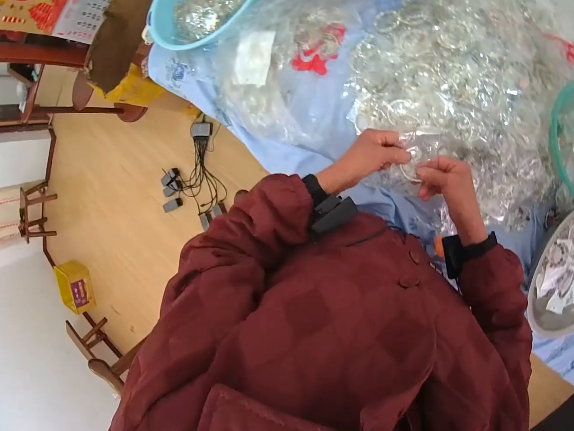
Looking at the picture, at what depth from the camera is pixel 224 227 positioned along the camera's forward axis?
1.134 ft

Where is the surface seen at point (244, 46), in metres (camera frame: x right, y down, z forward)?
(-0.099, -0.363, 0.490)

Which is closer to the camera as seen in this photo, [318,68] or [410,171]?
[410,171]

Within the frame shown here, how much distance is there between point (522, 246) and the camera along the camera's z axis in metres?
0.420

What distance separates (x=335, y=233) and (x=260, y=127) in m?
0.265

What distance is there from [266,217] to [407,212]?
0.309m

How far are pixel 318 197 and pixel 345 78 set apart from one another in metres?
0.292

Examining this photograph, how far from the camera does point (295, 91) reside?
518 millimetres

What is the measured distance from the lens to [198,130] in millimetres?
1435

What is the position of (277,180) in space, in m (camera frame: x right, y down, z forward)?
(-0.013, -0.049, 0.372)

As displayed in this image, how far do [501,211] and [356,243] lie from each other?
36.8 cm

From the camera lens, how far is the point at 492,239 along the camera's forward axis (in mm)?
301

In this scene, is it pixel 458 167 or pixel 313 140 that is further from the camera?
pixel 313 140

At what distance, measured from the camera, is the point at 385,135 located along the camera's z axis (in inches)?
14.32

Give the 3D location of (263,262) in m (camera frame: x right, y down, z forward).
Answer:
(-0.031, 0.063, 0.351)

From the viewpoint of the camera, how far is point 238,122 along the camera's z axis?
0.561 meters

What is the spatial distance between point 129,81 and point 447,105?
1.059 m

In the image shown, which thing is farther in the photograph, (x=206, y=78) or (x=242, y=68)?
(x=206, y=78)

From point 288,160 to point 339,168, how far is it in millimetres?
198

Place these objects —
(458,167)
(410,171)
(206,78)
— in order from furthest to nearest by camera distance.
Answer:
(206,78)
(410,171)
(458,167)

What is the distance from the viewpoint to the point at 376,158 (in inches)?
13.99

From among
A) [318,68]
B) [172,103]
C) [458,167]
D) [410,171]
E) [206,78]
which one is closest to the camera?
[458,167]

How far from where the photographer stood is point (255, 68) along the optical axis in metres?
0.494
